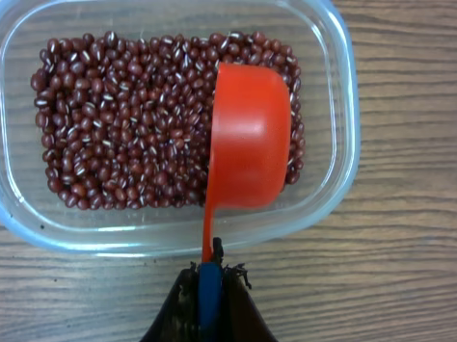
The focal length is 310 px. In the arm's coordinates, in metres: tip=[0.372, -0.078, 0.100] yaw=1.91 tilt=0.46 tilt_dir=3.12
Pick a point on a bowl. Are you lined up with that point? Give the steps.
Bowl: pixel (13, 25)
Where the gripper would land: (189, 227)
Offset right in the picture ≈ -0.105 m
Offset up in the picture ≈ 0.121 m
Picture right, in the arm's axes = (cos(yaw), sin(yaw)) = (cos(1.91), sin(1.91)) = (-0.333, 0.943)
Picture up, in the arm's axes = (-sin(yaw), cos(yaw)) = (-0.943, -0.333)
Move = offset right × picture right + offset up × picture up = -0.105 × (-0.333, 0.943) + 0.121 × (-0.943, -0.333) = (-0.079, -0.139) m
Goal = tip + move = (0.372, -0.078) + (-0.079, -0.139) = (0.293, -0.217) m
Length of the move = √((-0.079)² + (-0.139)²) = 0.160 m
Lined up (within 0.02 m)? 0.160 ≥ 0.02, so no
